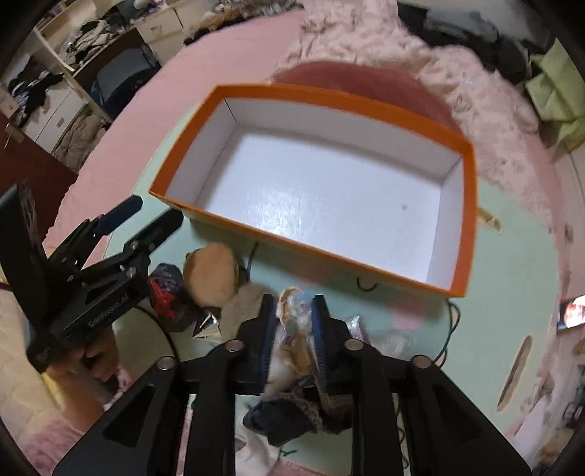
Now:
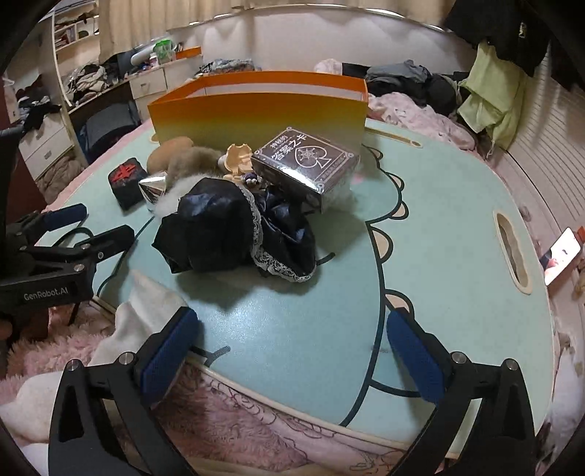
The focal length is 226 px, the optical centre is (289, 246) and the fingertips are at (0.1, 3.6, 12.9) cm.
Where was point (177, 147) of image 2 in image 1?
[220, 289]
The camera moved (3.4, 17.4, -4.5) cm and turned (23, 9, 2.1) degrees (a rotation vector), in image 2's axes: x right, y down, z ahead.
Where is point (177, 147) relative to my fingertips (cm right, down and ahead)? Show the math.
Same point in image 1: (220, 289)
Lens distortion: too large to triangulate
Depth ≈ 17.3 cm
Right of the camera ≈ -10.3 cm
Down from the camera ≈ -9.0 cm
From the fingertips = (right, down, depth) - fingertips = (-10.3, -9.0, 17.3) - (0.1, 3.6, 12.9) = (-10.4, -12.6, 4.4) cm
Between the fingers? no
